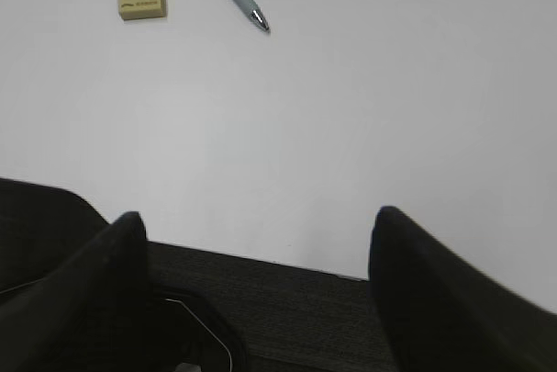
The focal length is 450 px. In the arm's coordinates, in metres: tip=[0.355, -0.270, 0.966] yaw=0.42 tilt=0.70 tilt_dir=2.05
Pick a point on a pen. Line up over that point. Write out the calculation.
Pen: pixel (243, 2)
Going straight down, the gripper lands at: (268, 262)
Gap right in the image ≈ -0.016 m
Gap up in the image ≈ 0.188 m
Image right, in the arm's axes = (cos(yaw), sin(yaw)) = (cos(0.42), sin(0.42)) = (0.913, 0.408)
Image up, in the arm's axes = (-sin(yaw), cos(yaw)) = (-0.408, 0.913)
Move = gap right × image right + gap up × image up = -0.016 × (0.913, 0.408) + 0.188 × (-0.408, 0.913) = (-0.091, 0.165) m
New position = tip + move = (0.355, -0.270) + (-0.091, 0.165) = (0.264, -0.105) m
Distance to move = √((-0.091)² + 0.165²) = 0.188 m
Already lined up (within 0.02 m)? 0.188 ≥ 0.02, so no
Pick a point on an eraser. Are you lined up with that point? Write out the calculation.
Eraser: pixel (141, 2)
Going straight down, the gripper lands at: (268, 262)
Gap right in the image ≈ -0.091 m
Gap up in the image ≈ 0.186 m
Image right, in the arm's axes = (cos(yaw), sin(yaw)) = (cos(0.42), sin(0.42)) = (0.913, 0.408)
Image up, in the arm's axes = (-sin(yaw), cos(yaw)) = (-0.408, 0.913)
Move = gap right × image right + gap up × image up = -0.091 × (0.913, 0.408) + 0.186 × (-0.408, 0.913) = (-0.159, 0.133) m
New position = tip + move = (0.355, -0.270) + (-0.159, 0.133) = (0.196, -0.137) m
Distance to move = √((-0.159)² + 0.133²) = 0.207 m
Lined up (within 0.02 m)? 0.207 ≥ 0.02, so no
